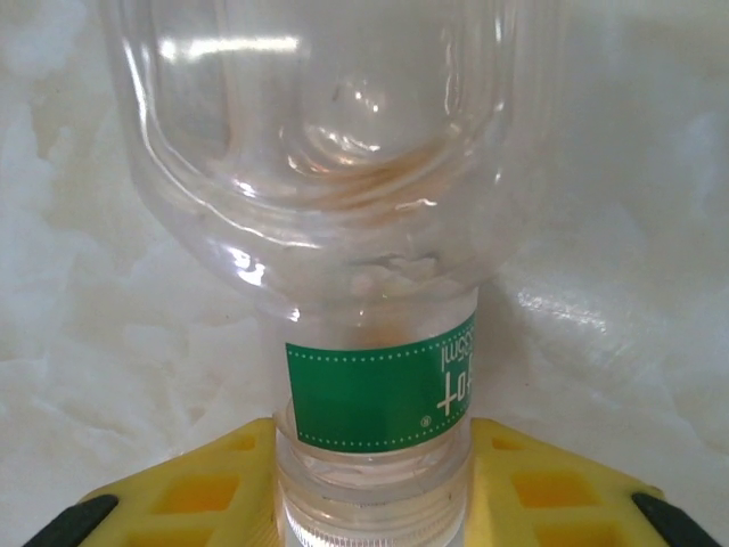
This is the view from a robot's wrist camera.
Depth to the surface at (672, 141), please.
9.7 cm
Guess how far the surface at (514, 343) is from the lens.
10.9 cm
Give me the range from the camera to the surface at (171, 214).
11.6 cm
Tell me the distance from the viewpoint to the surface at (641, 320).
10.4 cm
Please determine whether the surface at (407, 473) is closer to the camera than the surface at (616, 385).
Yes
